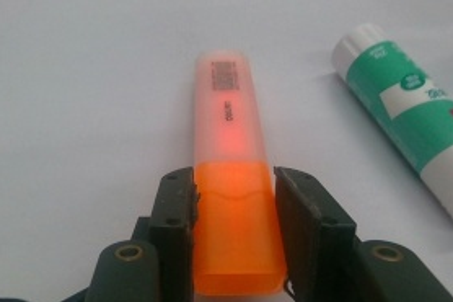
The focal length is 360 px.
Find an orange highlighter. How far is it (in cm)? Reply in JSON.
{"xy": [238, 245], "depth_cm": 8.3}
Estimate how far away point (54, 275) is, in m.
0.120
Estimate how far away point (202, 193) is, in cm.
9.4
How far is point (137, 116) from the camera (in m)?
0.161
